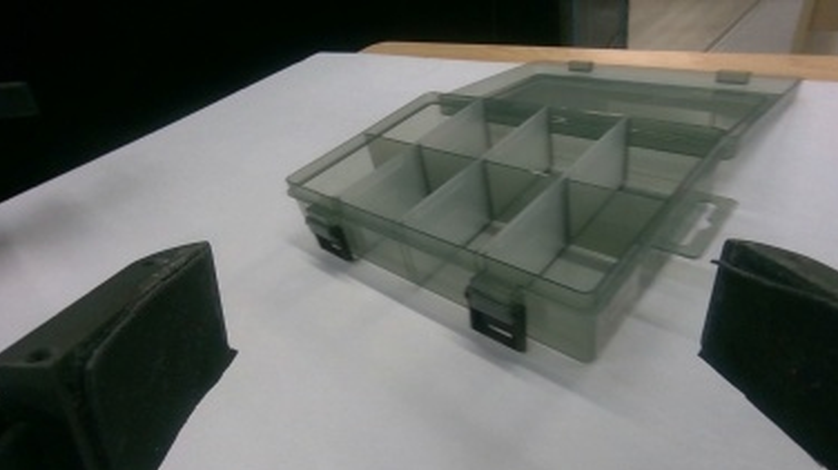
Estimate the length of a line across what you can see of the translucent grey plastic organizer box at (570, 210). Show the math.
True size ≈ 21.7 cm
Opposite edges: (289, 195), (723, 219)
Size in the image = √((723 - 289)² + (219 - 195)²) = 435 px
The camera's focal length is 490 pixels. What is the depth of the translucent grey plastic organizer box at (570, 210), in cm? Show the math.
Depth = focal length × true size / size in the image = 490 × 21.7 / 435 = 24.4 cm
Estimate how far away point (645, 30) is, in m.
2.402
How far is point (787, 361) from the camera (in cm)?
6.9
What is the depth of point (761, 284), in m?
0.071
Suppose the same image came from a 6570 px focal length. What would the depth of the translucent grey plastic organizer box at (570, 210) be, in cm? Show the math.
Depth = focal length × true size / size in the image = 6570 × 21.7 / 435 = 327.7 cm
